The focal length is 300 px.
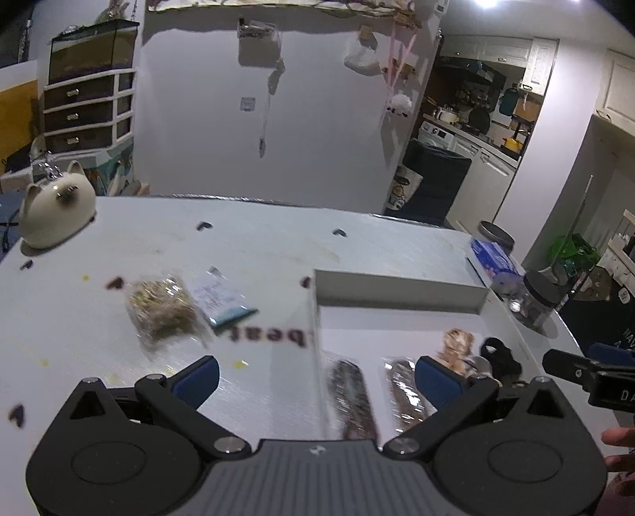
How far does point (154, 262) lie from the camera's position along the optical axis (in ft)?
1.33

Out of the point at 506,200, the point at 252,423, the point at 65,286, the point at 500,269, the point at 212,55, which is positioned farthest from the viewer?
the point at 506,200

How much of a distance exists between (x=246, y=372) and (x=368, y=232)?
39.8 centimetres

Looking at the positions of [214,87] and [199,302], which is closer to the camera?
[199,302]

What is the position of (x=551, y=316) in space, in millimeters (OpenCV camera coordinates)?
(540, 68, 521)

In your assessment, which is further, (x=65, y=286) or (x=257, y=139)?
(x=257, y=139)

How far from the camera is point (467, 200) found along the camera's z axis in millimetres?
2156

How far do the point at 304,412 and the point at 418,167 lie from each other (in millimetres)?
1277

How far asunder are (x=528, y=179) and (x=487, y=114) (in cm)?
132.9

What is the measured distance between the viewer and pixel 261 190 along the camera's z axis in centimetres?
119.3

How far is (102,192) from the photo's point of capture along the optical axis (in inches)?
31.18

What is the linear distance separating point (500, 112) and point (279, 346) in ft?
10.12

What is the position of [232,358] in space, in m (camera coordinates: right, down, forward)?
(-0.094, 0.080, 0.320)

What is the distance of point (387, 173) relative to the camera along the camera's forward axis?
1212mm

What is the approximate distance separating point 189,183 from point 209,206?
706 mm

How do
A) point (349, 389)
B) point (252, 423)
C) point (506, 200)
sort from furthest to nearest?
point (506, 200) > point (349, 389) > point (252, 423)

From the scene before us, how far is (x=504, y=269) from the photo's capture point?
505mm

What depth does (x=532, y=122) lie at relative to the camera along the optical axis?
1.45 metres

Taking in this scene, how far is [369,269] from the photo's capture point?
501 mm

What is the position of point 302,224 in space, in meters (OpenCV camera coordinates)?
(-0.026, -0.121, 0.567)

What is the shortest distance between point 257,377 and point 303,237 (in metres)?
0.29

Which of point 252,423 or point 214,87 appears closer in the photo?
point 252,423

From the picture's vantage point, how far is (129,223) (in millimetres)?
466
